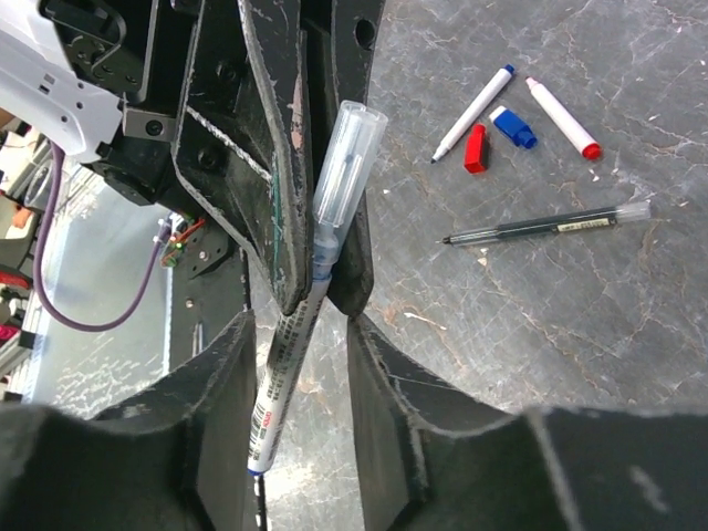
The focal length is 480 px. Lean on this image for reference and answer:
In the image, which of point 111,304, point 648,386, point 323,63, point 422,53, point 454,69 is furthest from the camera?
point 111,304

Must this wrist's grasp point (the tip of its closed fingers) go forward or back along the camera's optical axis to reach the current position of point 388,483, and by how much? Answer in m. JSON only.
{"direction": "back", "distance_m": 0.071}

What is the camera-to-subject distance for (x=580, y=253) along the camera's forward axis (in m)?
0.28

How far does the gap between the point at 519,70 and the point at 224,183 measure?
0.28 meters

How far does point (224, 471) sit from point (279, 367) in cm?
4.7

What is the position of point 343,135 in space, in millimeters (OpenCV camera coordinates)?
(-3, -33, 123)

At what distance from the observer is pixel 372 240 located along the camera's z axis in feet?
1.24

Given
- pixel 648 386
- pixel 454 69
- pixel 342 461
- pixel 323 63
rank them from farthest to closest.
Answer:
pixel 454 69 > pixel 342 461 > pixel 648 386 > pixel 323 63

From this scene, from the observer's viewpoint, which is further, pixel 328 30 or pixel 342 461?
pixel 342 461

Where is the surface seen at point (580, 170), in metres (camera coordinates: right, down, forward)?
(0.134, -0.056, 0.298)

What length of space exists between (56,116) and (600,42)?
42.1 cm

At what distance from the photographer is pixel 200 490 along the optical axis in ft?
0.24

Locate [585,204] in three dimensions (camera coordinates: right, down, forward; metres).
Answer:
(0.132, -0.035, 0.289)

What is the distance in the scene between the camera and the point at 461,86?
383 millimetres

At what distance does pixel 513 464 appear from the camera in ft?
0.13

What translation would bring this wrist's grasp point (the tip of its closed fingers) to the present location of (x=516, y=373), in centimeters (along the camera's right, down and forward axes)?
(10.5, 4.3, 12.6)

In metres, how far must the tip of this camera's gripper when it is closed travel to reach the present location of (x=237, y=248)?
0.36

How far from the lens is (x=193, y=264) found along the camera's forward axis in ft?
1.69

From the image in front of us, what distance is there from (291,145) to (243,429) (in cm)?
7.4

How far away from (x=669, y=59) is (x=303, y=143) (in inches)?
10.61

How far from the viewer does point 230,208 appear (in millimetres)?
153

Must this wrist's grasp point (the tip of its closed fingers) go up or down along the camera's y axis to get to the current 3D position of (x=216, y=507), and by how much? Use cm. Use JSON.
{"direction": "down", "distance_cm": 2.7}

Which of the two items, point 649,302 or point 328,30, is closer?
point 328,30

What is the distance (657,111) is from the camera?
28.5 cm

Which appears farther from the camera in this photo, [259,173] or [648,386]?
[648,386]

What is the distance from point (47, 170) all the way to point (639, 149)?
52.22 inches

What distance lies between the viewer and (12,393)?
27.01 inches
